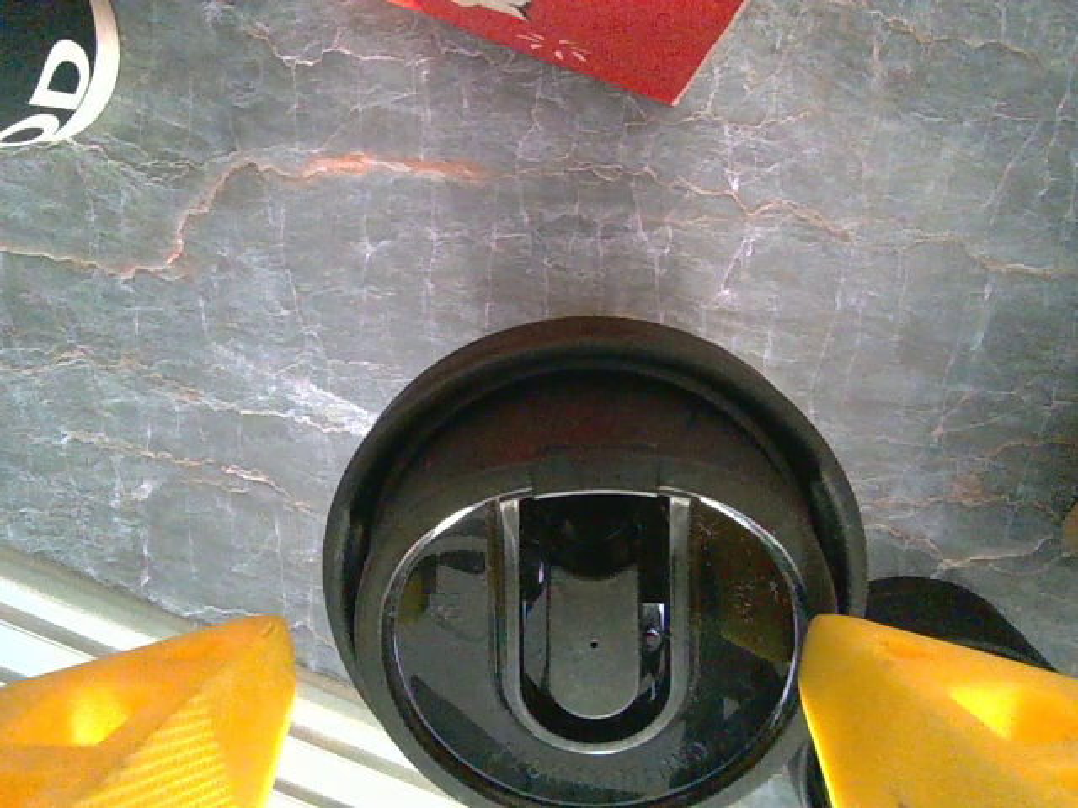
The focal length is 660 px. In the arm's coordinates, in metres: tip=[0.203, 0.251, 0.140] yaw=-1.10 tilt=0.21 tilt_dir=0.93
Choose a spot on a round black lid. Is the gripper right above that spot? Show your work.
Round black lid: at (590, 574)
Where the gripper would land: (548, 643)
Offset right in the picture: about 0.005 m
Offset up in the picture: about 0.011 m
Picture right, in the arm's axes = (cos(yaw), sin(yaw)) = (cos(-1.10), sin(-1.10)) = (0.454, -0.891)
Picture up, in the arm's axes = (-sin(yaw), cos(yaw)) = (0.891, 0.454)
Move = offset right * picture right + offset up * picture up = 0.005 * (0.454, -0.891) + 0.011 * (0.891, 0.454) = (0.012, 0.001) m
Target = tip + move = (0.203, 0.251) + (0.012, 0.001) = (0.215, 0.252) m
Distance to move = sqrt(0.012^2 + 0.001^2) = 0.012 m
Lined up (within 0.02 m)? 0.012 < 0.02, so yes
